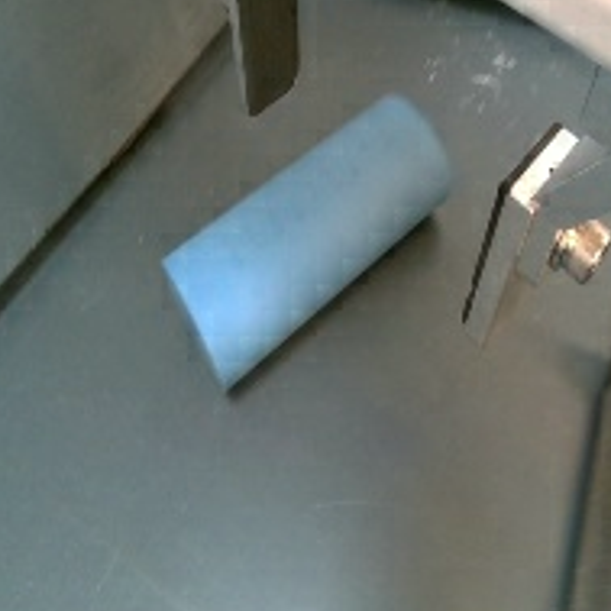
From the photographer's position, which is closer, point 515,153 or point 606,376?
point 606,376

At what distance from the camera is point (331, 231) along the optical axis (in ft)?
0.554

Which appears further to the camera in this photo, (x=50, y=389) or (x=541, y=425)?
(x=50, y=389)

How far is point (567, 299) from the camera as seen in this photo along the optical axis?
0.176 m

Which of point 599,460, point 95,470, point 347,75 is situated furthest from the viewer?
point 347,75

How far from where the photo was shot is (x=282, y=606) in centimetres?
14.3

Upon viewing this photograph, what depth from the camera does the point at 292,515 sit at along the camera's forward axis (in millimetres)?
153

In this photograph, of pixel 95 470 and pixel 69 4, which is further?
pixel 69 4

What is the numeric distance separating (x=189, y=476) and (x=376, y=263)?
8.8cm

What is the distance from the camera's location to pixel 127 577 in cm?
15.1

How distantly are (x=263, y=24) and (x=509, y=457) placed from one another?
12.5 cm

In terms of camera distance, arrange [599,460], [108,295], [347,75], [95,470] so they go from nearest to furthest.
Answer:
[599,460] → [95,470] → [108,295] → [347,75]

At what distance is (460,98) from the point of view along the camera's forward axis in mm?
231

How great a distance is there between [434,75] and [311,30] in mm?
70

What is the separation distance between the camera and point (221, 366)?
0.521 ft

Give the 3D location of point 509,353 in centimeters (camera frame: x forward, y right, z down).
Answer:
(16.9, 7.0, 1.2)

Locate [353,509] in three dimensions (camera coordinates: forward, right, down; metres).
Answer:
(0.152, 0.015, 0.046)

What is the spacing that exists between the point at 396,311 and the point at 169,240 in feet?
0.309

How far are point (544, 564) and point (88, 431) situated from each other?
0.145 metres

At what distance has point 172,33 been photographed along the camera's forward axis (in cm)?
24.4

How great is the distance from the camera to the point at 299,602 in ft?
0.468

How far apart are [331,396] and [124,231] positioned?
0.105m

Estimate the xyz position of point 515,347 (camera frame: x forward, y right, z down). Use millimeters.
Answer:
(170, 72, 11)
